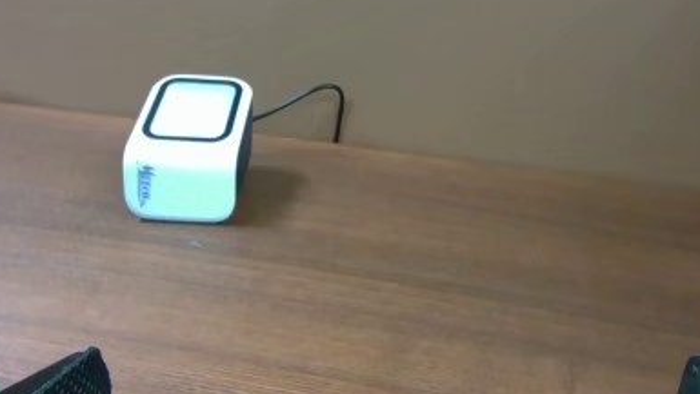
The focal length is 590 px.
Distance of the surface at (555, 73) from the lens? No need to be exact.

22 inches

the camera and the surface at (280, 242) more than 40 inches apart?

no

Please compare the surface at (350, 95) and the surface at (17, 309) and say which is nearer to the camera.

the surface at (17, 309)

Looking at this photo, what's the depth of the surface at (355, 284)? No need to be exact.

17 inches

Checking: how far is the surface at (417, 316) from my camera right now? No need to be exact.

16 inches

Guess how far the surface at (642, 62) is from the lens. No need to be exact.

22 inches

